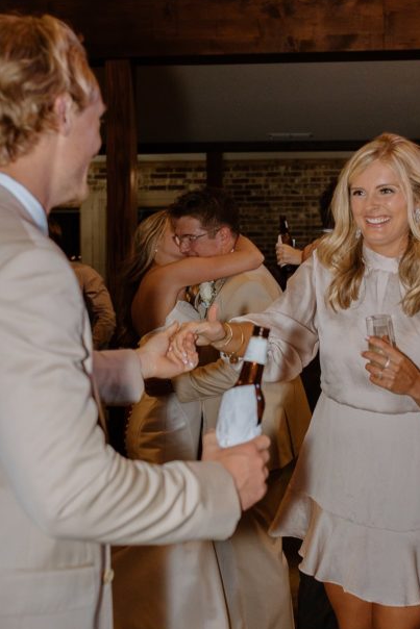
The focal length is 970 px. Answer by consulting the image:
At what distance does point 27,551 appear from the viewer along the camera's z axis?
1.25 metres

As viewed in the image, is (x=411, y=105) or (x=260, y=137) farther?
(x=260, y=137)

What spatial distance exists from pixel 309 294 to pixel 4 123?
4.47 feet

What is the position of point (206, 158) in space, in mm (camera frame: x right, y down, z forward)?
(-35, -1857, 11616)

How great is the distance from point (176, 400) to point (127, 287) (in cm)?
42

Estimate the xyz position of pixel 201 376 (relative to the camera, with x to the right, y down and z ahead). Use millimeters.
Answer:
(-25, 192, 3011)

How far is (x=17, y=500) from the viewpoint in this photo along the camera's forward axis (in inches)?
48.6

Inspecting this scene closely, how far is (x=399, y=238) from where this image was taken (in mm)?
2415

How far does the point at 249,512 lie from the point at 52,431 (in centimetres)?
243

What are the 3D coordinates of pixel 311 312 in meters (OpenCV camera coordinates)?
(0.26, 0.00, 2.54)

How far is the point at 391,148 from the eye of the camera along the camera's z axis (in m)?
2.39

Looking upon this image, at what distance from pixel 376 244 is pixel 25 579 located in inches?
56.0

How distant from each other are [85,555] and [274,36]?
564cm

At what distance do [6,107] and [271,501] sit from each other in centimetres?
253

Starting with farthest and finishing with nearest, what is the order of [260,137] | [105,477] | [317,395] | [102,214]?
[102,214] → [260,137] → [317,395] → [105,477]

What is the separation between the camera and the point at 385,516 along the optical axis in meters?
2.31

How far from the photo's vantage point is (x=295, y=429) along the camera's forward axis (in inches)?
145

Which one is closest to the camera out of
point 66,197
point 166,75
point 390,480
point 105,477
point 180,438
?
point 105,477

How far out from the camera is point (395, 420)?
232cm

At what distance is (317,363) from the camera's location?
5.93 meters

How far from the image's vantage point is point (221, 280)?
3557 mm

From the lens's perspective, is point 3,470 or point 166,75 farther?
point 166,75

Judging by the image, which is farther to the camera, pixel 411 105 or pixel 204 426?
pixel 411 105
